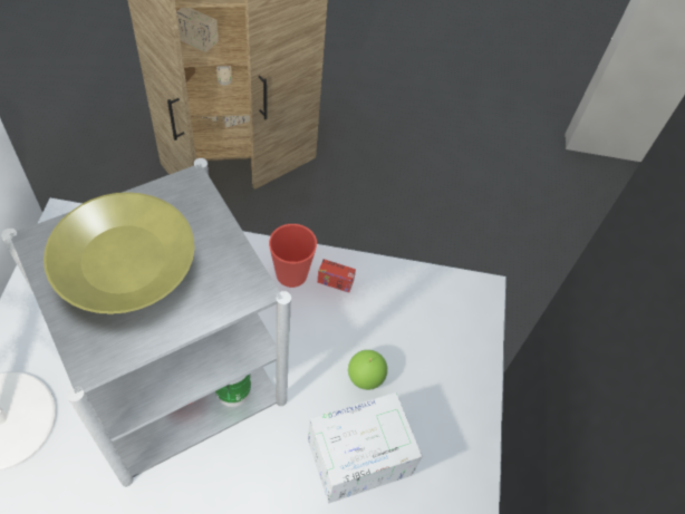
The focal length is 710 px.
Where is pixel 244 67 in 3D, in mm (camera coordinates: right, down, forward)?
(-342, -665, 2480)

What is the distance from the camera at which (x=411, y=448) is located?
3.381 feet

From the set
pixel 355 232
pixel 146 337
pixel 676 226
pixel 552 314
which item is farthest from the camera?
pixel 355 232

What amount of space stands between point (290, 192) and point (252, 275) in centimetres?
161.0

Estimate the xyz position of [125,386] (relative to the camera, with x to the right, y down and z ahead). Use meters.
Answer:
(-0.296, 0.177, 0.968)

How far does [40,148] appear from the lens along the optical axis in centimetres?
249.7

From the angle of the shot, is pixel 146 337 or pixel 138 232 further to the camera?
pixel 138 232

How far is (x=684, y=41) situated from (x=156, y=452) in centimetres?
203.5

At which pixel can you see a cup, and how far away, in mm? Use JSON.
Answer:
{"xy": [292, 250], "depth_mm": 1279}

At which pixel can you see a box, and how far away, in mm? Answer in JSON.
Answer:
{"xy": [336, 275], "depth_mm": 1247}

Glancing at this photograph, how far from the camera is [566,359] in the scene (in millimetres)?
1235

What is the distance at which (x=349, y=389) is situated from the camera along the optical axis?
1.176 m

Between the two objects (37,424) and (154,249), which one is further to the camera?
(37,424)

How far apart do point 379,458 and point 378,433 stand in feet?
0.124

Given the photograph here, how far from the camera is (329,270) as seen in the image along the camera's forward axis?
4.108 feet

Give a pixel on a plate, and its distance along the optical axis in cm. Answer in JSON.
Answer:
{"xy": [118, 252], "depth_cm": 88.8}

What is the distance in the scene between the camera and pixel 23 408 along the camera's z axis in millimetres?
1100

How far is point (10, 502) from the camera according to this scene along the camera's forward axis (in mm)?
1036

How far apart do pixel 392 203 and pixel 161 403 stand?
5.353 ft

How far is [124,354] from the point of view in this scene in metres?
0.818
